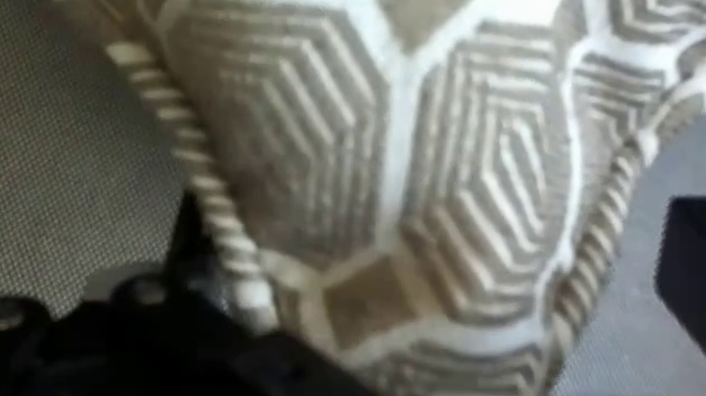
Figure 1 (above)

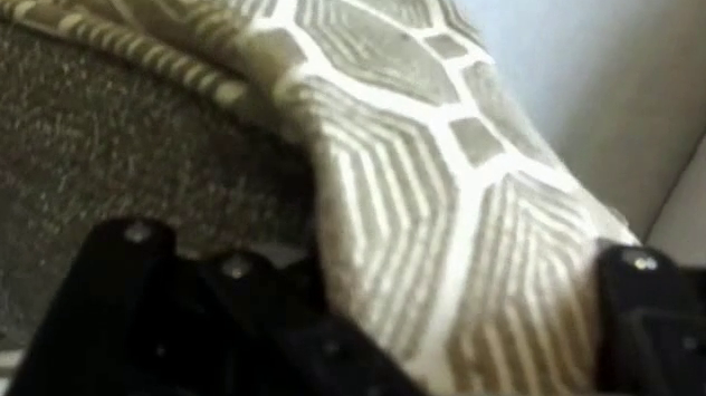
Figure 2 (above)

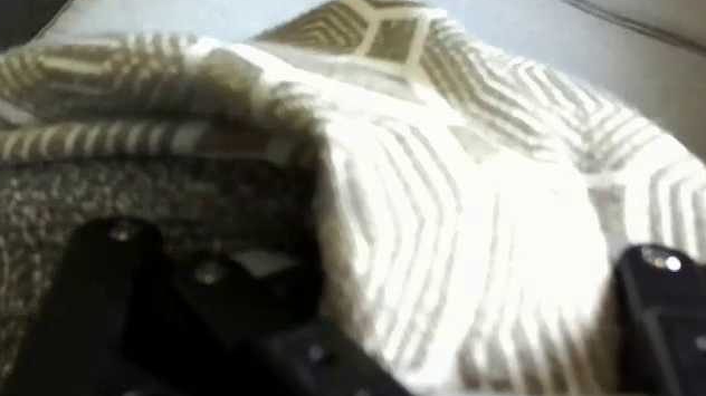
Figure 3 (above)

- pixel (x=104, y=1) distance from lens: 68.6 cm
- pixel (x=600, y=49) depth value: 77.8 cm
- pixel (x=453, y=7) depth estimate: 76.0 cm
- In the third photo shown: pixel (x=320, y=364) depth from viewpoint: 9.4 cm
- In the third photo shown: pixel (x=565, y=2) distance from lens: 80.8 cm
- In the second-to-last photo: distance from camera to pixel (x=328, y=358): 9.4 cm
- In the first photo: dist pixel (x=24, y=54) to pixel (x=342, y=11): 11.9 cm
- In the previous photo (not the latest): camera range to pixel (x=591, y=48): 83.8 cm
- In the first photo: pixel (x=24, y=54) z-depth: 20.4 cm
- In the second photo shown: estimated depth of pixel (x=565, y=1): 84.0 cm
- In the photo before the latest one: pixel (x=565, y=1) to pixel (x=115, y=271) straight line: 79.2 cm
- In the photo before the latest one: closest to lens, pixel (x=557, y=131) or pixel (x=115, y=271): Pixel (x=115, y=271)
